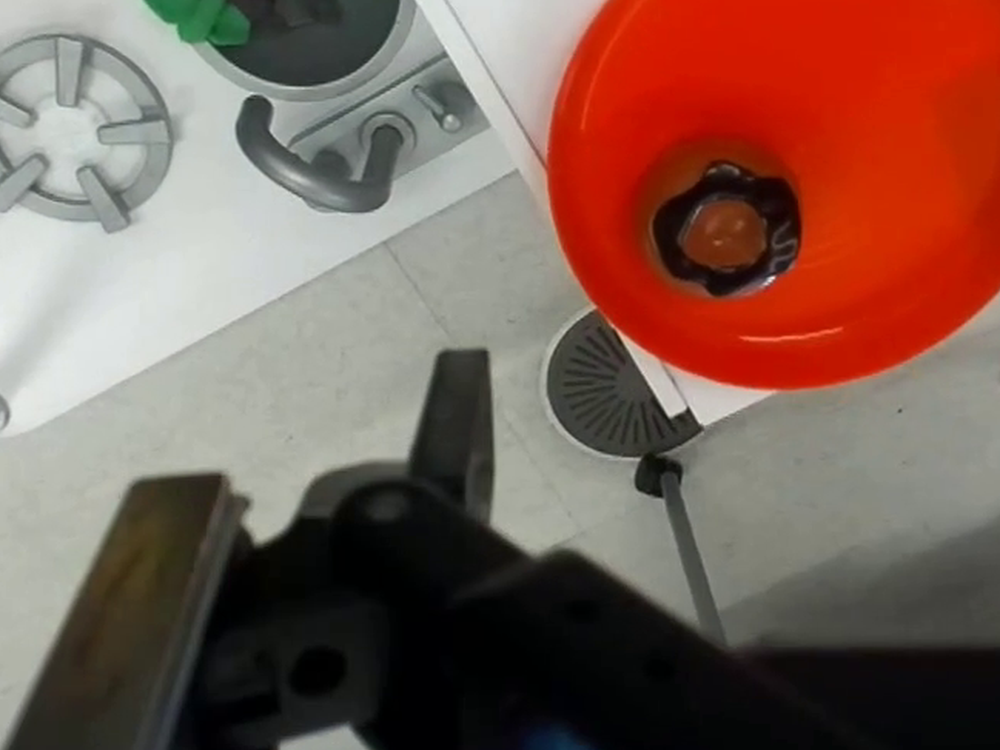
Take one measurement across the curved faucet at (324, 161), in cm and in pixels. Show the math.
Physical size ≈ 10.0 cm
Edge pixels: (237, 141), (392, 177)
Size in pixels = √((392 - 237)² + (177 - 141)²) = 159 px
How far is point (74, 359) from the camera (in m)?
0.84
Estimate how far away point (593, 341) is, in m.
1.36
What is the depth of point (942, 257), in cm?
42.9
